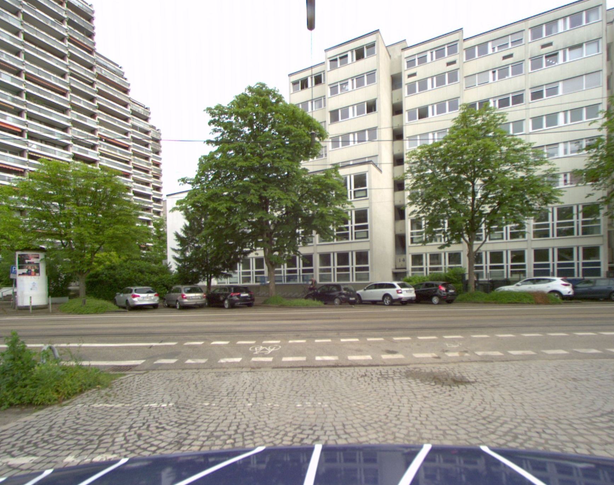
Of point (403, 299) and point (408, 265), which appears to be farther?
point (408, 265)

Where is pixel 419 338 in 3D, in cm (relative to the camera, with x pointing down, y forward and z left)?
(277, 901, -330)

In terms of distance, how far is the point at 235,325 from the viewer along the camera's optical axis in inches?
494

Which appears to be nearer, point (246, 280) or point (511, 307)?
point (511, 307)

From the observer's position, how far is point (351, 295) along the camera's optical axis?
19889 mm

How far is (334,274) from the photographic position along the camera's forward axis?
29880mm

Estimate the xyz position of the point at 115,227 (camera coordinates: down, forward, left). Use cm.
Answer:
(-103, 2461, 1401)

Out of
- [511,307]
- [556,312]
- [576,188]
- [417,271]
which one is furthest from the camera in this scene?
[417,271]

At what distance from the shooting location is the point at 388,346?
315 inches

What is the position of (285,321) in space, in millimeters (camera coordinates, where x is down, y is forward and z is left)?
(3333, 13310, 871)

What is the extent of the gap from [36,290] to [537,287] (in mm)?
32540

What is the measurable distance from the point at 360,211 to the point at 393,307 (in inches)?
464

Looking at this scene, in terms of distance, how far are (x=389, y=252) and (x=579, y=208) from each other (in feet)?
58.5

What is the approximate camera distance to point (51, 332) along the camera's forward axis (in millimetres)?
12078

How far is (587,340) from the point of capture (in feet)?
26.0

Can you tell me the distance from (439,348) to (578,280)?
25.0m

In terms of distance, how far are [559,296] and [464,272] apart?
8705mm

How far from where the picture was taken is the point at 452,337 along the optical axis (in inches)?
349

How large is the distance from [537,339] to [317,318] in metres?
8.07

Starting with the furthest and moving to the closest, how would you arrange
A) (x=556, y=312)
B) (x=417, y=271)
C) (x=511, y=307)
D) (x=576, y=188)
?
(x=417, y=271), (x=576, y=188), (x=511, y=307), (x=556, y=312)

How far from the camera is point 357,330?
1071cm

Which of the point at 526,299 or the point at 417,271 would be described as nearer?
the point at 526,299

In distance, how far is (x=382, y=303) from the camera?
65.8ft
